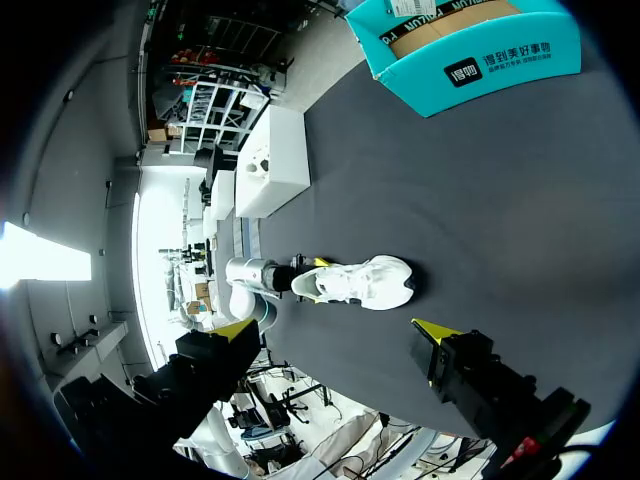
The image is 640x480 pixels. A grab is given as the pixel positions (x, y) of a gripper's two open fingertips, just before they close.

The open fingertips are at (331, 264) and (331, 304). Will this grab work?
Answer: Yes

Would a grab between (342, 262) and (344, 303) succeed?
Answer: Yes

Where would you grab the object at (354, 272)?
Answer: [[335, 263], [337, 301]]

